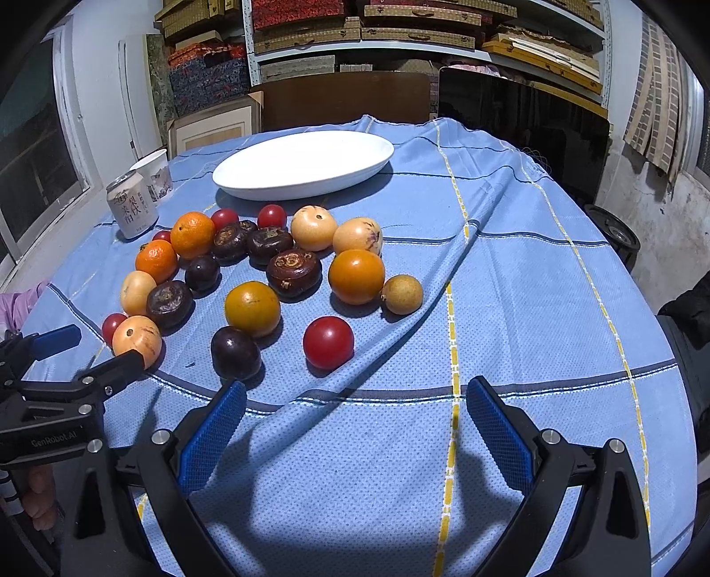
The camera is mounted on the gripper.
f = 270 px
Across the image, toward the deep orange fruit located at (193, 231), which way does the red tomato located at (329, 339) need to go? Left or right?
Left

For grasp planning: is the width of the red tomato located at (329, 339) less than 50 mm?
Yes

Is the red tomato located at (329, 339) down or up from the deep orange fruit located at (193, 231), going by the image?
Down

